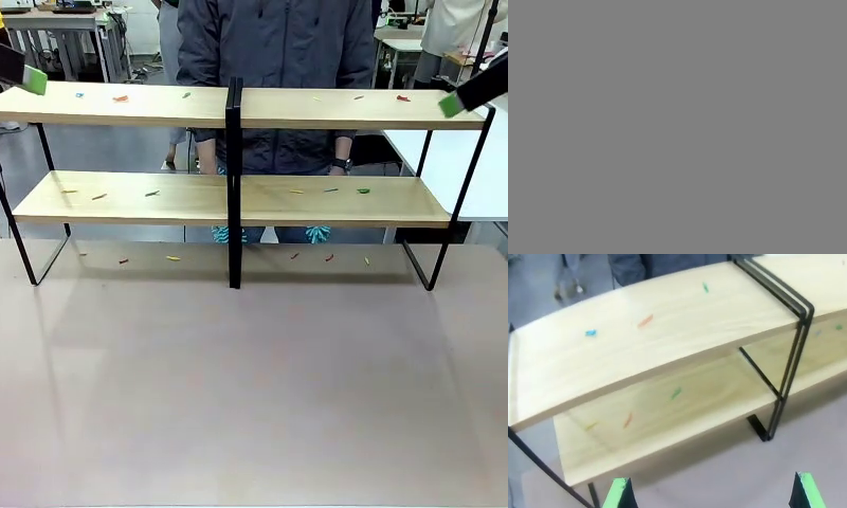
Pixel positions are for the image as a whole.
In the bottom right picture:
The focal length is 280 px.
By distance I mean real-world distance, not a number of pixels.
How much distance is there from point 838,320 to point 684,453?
0.502 m

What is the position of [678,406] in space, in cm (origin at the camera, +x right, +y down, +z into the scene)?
(0.2, 4.6, 50.6)

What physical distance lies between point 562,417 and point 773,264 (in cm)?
48.4

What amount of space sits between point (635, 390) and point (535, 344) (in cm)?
21.8

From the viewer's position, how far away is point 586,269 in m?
2.814

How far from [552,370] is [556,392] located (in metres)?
0.040

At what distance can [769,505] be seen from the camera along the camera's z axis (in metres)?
0.519

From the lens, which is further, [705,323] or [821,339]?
[821,339]

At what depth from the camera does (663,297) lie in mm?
416

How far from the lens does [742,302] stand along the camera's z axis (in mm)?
394

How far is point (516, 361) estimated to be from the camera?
1.200ft

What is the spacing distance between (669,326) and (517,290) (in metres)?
3.181

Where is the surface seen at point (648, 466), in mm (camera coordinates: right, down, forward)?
(-67, 186, 604)

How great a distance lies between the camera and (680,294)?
1.373ft

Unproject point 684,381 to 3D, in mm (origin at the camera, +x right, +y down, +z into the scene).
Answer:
(12, 1, 543)

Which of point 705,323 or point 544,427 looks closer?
point 705,323

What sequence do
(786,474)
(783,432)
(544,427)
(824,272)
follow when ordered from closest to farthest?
(824,272), (786,474), (783,432), (544,427)

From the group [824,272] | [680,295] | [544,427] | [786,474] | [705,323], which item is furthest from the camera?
[544,427]

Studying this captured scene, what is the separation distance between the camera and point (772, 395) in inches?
19.75

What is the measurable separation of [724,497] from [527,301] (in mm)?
2821

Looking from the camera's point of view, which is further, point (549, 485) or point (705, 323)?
point (549, 485)

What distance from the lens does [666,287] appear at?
435mm

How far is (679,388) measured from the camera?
0.533 m
